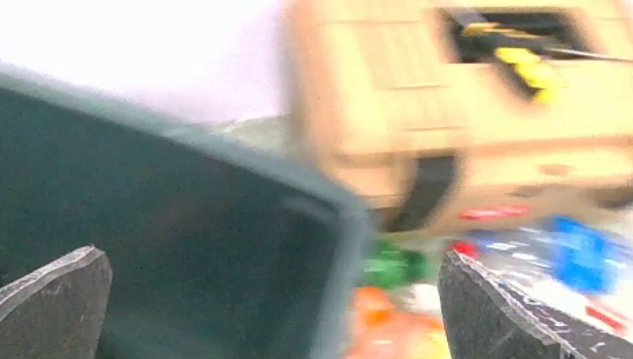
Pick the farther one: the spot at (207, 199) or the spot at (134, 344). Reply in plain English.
Of the spot at (207, 199) and the spot at (134, 344), the camera is farther from the spot at (134, 344).

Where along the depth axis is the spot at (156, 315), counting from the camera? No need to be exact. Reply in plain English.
The distance from the camera to the spot at (156, 315) is 0.51 m.

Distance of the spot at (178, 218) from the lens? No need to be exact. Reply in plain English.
The spot at (178, 218) is at a depth of 0.38 m.

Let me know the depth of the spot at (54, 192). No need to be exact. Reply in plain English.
In this image, the depth of the spot at (54, 192) is roughly 0.39 m.

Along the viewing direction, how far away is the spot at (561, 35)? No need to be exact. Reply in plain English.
The range from the camera to the spot at (561, 35) is 0.63 m.

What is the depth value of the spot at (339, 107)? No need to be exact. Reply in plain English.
The estimated depth of the spot at (339, 107) from the camera is 0.53 m.

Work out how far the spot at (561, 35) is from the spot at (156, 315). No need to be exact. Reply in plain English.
A straight line from the spot at (561, 35) to the spot at (156, 315) would be 0.49 m long.

